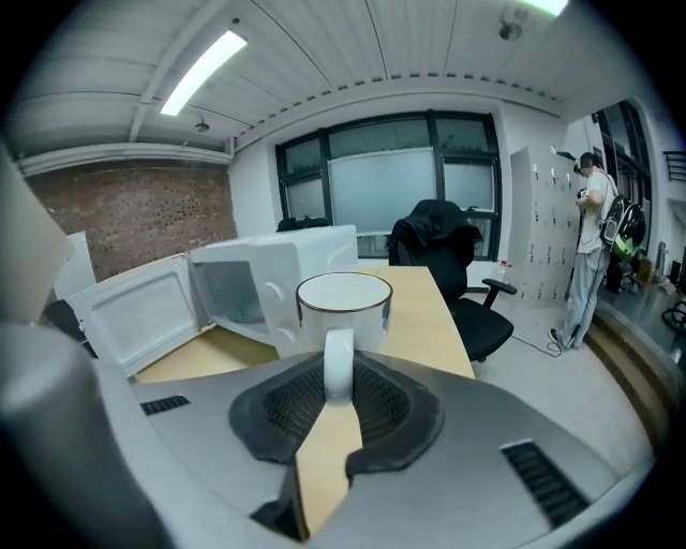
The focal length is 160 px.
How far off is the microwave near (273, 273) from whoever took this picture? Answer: approximately 22.7 cm
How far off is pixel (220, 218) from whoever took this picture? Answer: approximately 282.9 cm
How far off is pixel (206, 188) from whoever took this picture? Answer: approximately 244.3 cm
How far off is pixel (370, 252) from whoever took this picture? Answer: approximately 284.7 cm
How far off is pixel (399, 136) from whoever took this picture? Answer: approximately 204.6 cm
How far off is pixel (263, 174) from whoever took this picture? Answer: approximately 259.0 cm
